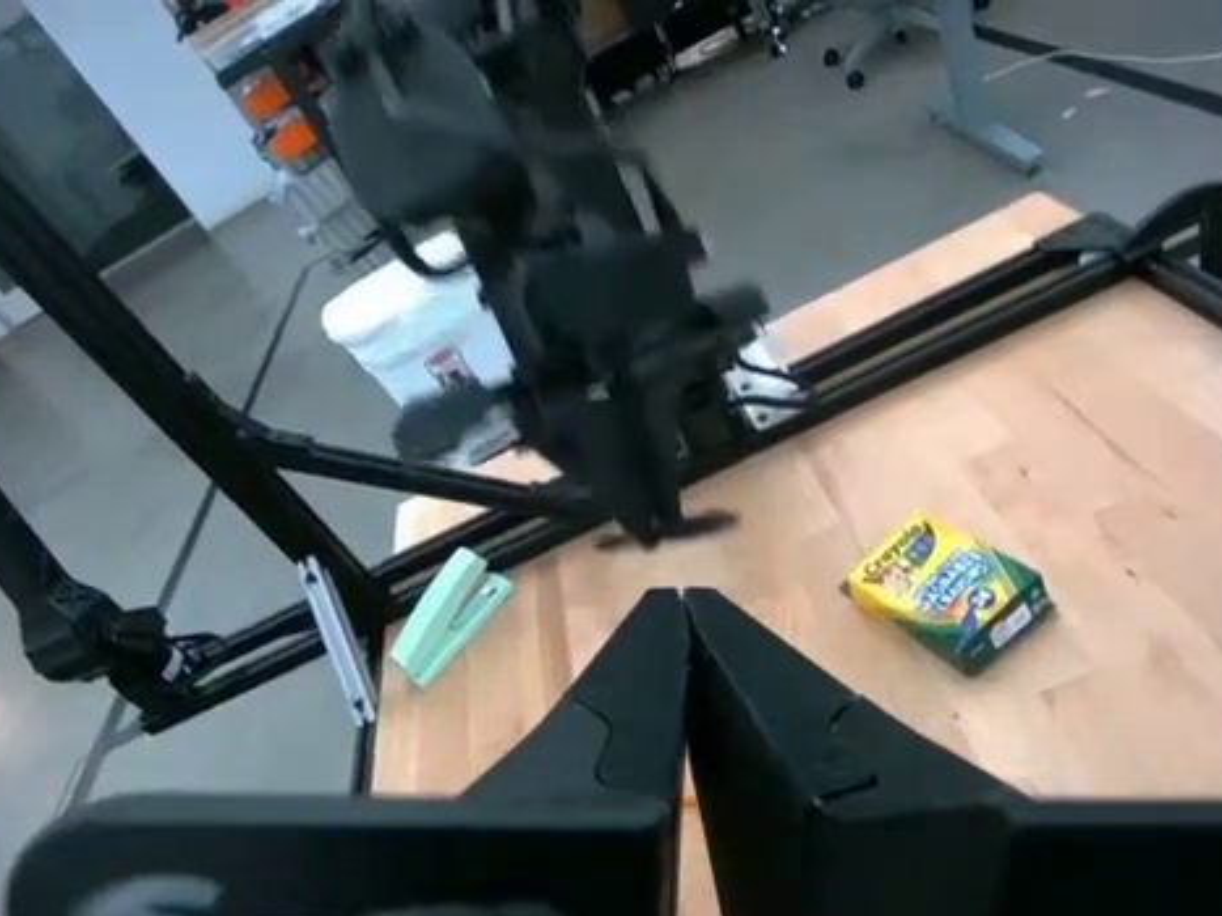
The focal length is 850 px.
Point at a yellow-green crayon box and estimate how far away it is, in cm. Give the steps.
Location: (953, 590)
Opposite edges: (883, 547), (1020, 634)
Size in pixels = sqrt((1020 - 883)^2 + (634 - 547)^2) = 162 px
True size: about 9.9 cm
Depth = focal length * true size / size in pixels = 850 * 9.9 / 162 = 51.9 cm
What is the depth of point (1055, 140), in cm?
244.0
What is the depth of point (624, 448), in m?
0.377
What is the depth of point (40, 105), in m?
5.110
